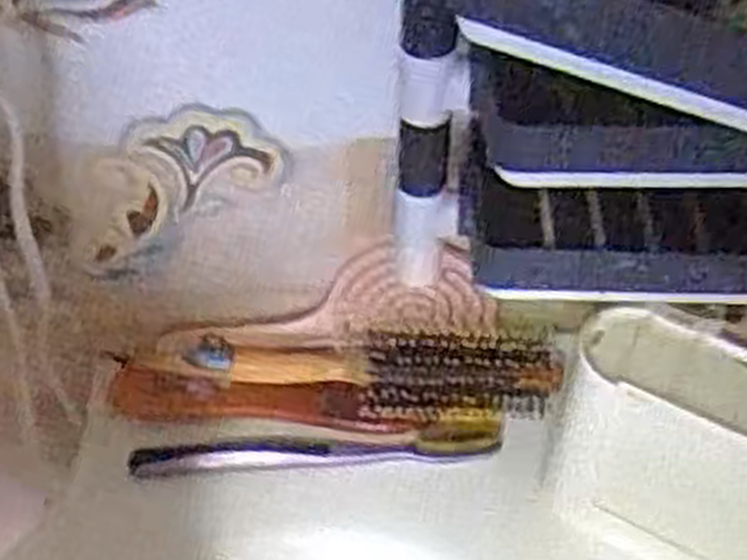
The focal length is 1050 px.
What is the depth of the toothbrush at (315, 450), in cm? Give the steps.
Edge pixels: (127, 461), (502, 441)
Real span parallel to the image plane ≈ 17.7 cm
Span in pixels = √((502 − 127)² + (461 − 441)²) = 376 px
Depth = focal length × real span / span in pixels = 1050 × 17.7 / 376 = 49.4 cm
